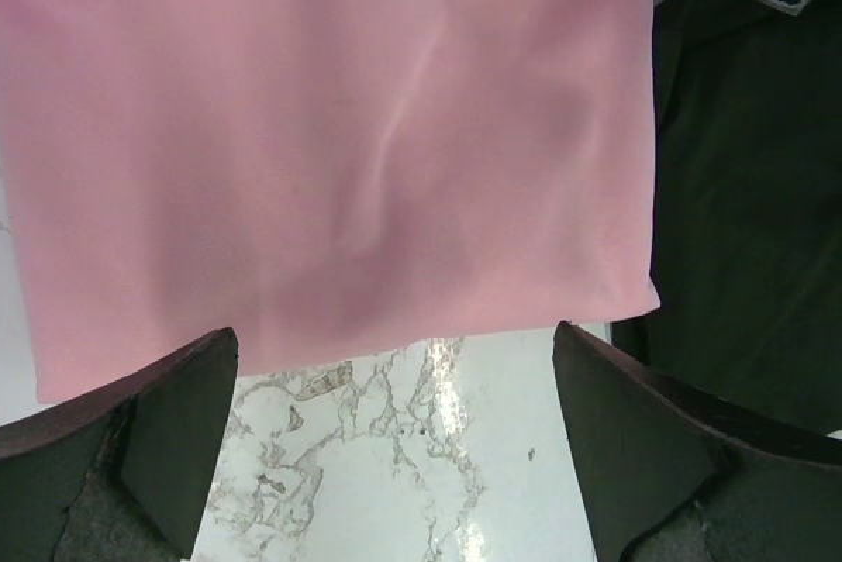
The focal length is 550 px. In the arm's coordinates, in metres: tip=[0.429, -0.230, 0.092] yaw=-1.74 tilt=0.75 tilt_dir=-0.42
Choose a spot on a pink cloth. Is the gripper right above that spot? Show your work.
Pink cloth: pixel (332, 144)
Spot straight below the gripper: (357, 296)
Error right in the image ≈ -0.009 m
Error up in the image ≈ 0.057 m
Image right, in the arm's axes = (cos(yaw), sin(yaw)) = (cos(-1.74), sin(-1.74)) = (-0.168, -0.986)
Image up, in the arm's axes = (-sin(yaw), cos(yaw)) = (0.986, -0.168)
Move = error right * image right + error up * image up = -0.009 * (-0.168, -0.986) + 0.057 * (0.986, -0.168) = (0.058, -0.001) m
Target = tip + move = (0.429, -0.230) + (0.058, -0.001) = (0.487, -0.231) m
Length of the move = sqrt(0.058^2 + (-0.001)^2) = 0.058 m
Lined up (within 0.02 m)? 0.058 >= 0.02, so no
